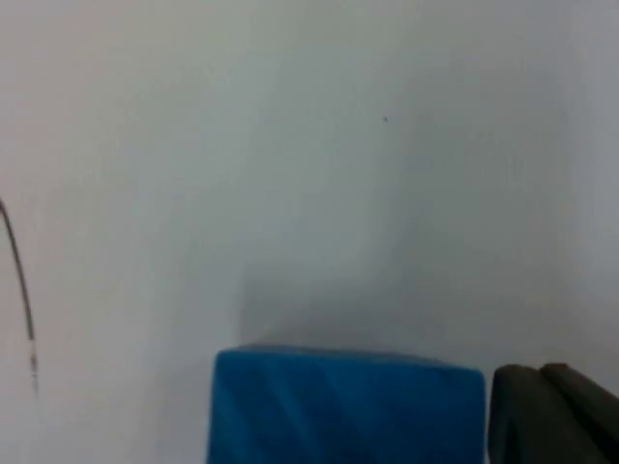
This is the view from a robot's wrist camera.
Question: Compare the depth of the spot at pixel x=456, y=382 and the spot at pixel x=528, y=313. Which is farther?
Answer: spot at pixel x=528, y=313

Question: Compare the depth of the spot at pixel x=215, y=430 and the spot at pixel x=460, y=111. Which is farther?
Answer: spot at pixel x=460, y=111

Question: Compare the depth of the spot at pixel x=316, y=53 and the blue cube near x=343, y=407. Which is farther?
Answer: spot at pixel x=316, y=53

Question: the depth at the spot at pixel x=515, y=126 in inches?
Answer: 6.7

